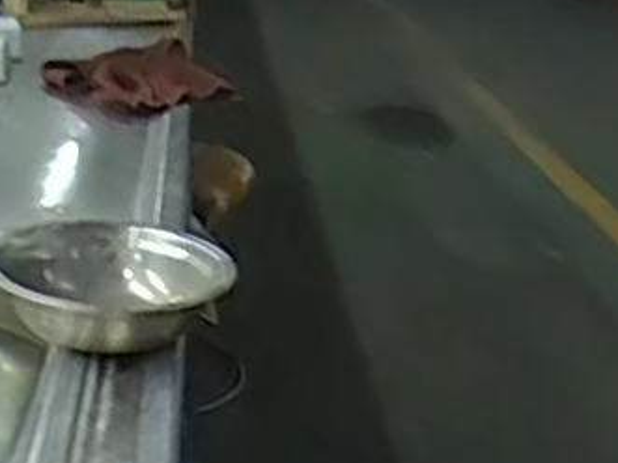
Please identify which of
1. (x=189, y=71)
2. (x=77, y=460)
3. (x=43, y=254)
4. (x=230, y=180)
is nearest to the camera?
(x=77, y=460)

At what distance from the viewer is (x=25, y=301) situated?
715 millimetres

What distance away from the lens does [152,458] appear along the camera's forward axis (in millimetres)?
611

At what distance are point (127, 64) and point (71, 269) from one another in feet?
2.77

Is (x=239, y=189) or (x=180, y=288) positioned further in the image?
(x=239, y=189)

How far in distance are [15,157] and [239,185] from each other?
677 millimetres

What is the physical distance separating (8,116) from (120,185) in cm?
42.4

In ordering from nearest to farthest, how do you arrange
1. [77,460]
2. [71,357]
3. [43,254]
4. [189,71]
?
[77,460]
[71,357]
[43,254]
[189,71]

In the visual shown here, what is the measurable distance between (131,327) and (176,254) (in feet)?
0.35

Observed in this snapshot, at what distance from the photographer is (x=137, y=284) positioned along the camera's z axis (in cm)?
80.1

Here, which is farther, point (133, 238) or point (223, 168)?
point (223, 168)

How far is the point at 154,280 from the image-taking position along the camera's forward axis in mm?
798

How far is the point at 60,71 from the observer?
1552 mm

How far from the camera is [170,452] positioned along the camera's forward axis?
2.030 ft

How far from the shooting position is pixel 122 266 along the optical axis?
0.80 meters

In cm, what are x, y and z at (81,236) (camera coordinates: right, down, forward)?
(-16.9, 0.3, 83.4)

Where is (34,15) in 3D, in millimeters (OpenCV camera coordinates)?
(-514, -404, 2118)

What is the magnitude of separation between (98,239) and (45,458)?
25.3 cm

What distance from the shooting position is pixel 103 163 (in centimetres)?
131.9

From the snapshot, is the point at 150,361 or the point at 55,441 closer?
the point at 55,441

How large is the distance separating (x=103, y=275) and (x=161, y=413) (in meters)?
0.18

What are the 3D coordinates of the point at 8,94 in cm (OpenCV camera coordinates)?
(-42.2, -19.3, 158.5)

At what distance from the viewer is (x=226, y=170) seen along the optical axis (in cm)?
222.3
